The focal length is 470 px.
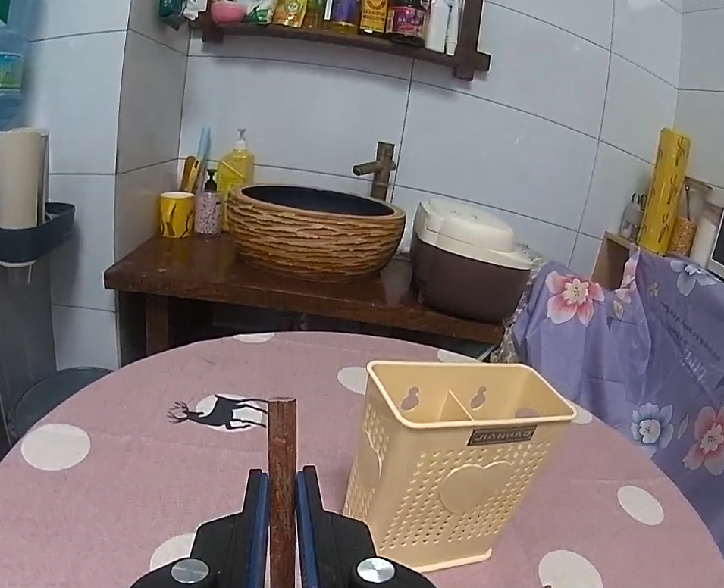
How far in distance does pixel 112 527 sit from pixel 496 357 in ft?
2.537

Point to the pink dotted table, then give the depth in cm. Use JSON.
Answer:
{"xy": [130, 461], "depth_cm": 35.9}

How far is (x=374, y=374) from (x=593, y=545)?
30.7cm

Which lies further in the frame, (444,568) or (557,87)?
(557,87)

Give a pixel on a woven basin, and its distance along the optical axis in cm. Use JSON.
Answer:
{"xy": [316, 226], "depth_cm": 83.3}

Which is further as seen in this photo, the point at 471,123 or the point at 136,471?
the point at 471,123

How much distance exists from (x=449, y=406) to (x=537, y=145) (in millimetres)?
1133

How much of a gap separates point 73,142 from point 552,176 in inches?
48.28

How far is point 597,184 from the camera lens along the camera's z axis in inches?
50.39

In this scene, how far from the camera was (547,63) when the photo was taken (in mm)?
1152

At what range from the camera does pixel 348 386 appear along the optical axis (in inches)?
22.26

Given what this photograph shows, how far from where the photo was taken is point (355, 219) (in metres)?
0.854

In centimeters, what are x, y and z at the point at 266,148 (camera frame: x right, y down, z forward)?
(-24.1, -39.3, 118.5)

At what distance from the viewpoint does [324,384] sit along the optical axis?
21.98 inches

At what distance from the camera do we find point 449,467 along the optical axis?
0.267m

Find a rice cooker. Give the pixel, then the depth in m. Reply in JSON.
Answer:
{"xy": [471, 264], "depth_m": 0.816}

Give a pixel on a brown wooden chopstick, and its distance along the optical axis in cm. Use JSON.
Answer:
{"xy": [282, 446], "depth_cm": 12.2}

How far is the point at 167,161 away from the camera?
42.73 inches

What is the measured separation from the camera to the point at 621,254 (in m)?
1.255

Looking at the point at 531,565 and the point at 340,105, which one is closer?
the point at 531,565

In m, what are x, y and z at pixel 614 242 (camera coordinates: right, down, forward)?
(0.787, -0.184, 1.290)

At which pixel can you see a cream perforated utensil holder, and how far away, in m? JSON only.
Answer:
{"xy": [456, 461], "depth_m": 0.268}
